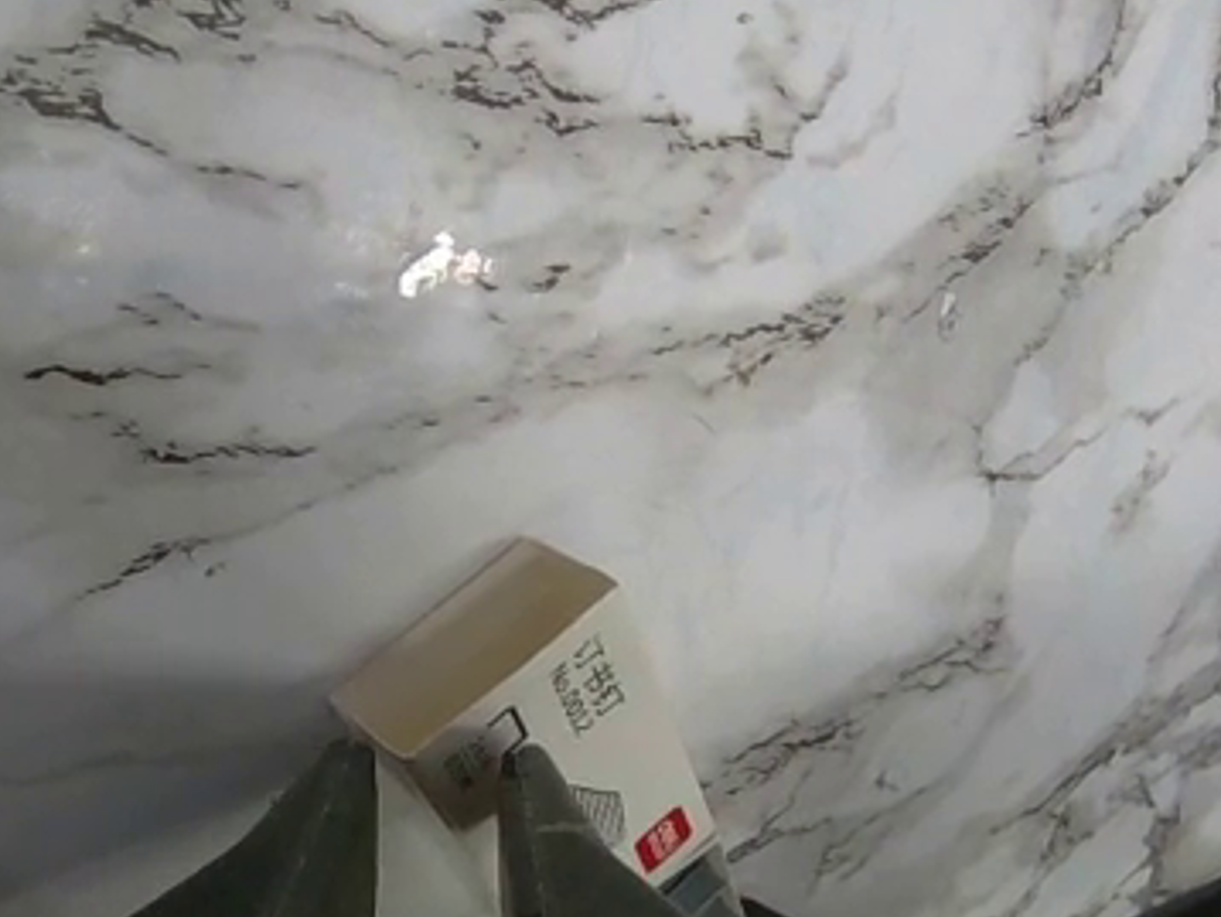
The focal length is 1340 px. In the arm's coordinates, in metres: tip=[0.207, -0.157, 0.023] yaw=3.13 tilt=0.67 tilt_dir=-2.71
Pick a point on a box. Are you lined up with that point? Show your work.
Box: pixel (533, 652)
Where the gripper would land if it went straight down: (436, 771)
Gap right in the picture ≈ 0.013 m
Gap up in the picture ≈ 0.012 m
Picture right, in the arm's axes = (cos(yaw), sin(yaw)) = (cos(3.13), sin(3.13)) = (-1.000, 0.012)
Picture up, in the arm's axes = (-sin(yaw), cos(yaw)) = (-0.012, -1.000)
Move = gap right × picture right + gap up × picture up = 0.013 × (-1.000, 0.012) + 0.012 × (-0.012, -1.000) = (-0.013, -0.012) m
Goal = tip + move = (0.207, -0.157) + (-0.013, -0.012) = (0.194, -0.169) m
Length of the move = √((-0.013)² + (-0.012)²) = 0.018 m
Lined up (within 0.02 m)? 0.018 < 0.02, so yes
